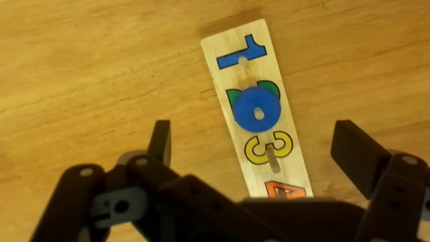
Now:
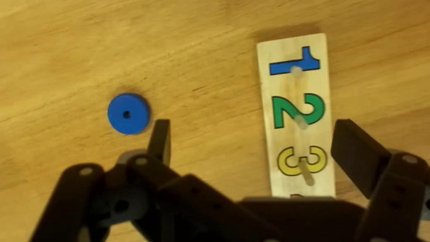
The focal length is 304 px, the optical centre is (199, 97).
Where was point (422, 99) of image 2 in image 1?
[422, 112]
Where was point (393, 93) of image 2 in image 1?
[396, 105]
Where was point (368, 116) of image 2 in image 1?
[370, 125]
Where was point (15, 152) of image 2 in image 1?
[7, 145]
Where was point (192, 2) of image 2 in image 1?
[206, 2]
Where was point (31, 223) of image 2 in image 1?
[22, 219]
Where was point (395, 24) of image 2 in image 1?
[405, 38]
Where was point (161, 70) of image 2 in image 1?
[170, 69]
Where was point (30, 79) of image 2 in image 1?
[28, 70]
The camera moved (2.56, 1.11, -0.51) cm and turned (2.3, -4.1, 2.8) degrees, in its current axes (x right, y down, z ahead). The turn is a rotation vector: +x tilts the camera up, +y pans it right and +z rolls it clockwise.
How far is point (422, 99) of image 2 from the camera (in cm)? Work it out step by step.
Same point in image 1: (422, 112)
Lens distortion: small
Without the rotation = (422, 112) rotated by (-2.3, 4.1, -2.8) degrees = (459, 113)
Shift in x = 459 - 422 = 37 px
Pixels from centre = 459 - 199 = 260 px
Depth = (focal length × move right - pixels from centre × move ahead) / shift = (304 × 2.56 - 260 × (-0.51)) / 37 = (778.24 - (-132.6)) / 37 = 910.84 / 37 = 24.6 cm
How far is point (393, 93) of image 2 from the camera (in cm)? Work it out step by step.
Same point in image 1: (396, 105)
Lens distortion: small
Without the rotation = (396, 105) rotated by (-2.3, 4.1, -2.8) degrees = (429, 107)
Shift in x = 429 - 393 = 36 px
Pixels from centre = 429 - 199 = 230 px
Depth = (focal length × move right - pixels from centre × move ahead) / shift = (304 × 2.56 - 230 × (-0.51)) / 36 = (778.24 - (-117.3)) / 36 = 895.54 / 36 = 24.9 cm
